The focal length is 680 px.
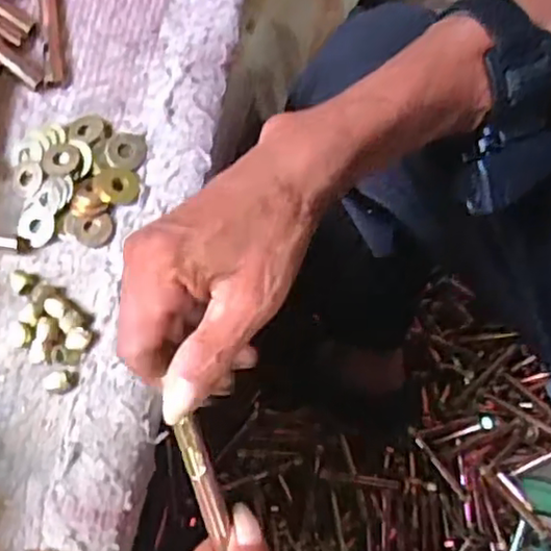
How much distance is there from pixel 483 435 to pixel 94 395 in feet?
1.99

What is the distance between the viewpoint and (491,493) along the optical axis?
83.4 cm

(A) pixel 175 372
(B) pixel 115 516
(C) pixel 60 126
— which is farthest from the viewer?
(C) pixel 60 126

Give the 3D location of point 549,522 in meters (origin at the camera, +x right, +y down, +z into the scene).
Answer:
(0.324, 0.296, 0.812)

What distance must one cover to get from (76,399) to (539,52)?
11.87 inches

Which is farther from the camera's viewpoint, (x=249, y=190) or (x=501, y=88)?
(x=501, y=88)

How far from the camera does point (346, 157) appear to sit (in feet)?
1.09

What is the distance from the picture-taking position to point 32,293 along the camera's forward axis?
0.40 m

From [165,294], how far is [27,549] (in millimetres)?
167

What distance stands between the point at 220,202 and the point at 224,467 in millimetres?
502

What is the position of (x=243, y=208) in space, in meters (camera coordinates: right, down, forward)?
(-0.015, -0.029, 0.312)

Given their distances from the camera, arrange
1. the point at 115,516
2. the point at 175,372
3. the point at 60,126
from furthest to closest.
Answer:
the point at 60,126
the point at 115,516
the point at 175,372

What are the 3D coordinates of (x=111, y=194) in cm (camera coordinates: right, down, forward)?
(-10.2, -4.9, 42.3)

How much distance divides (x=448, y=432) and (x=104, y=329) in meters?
0.59

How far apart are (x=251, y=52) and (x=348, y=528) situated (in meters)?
0.53

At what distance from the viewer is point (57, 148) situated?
435mm

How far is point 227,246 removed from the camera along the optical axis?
0.31 metres

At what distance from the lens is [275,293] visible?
11.99 inches

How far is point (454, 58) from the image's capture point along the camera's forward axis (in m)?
0.35

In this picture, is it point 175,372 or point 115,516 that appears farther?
point 115,516

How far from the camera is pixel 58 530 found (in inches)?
13.71

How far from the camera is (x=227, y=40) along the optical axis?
0.47 m

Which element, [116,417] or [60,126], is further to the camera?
[60,126]
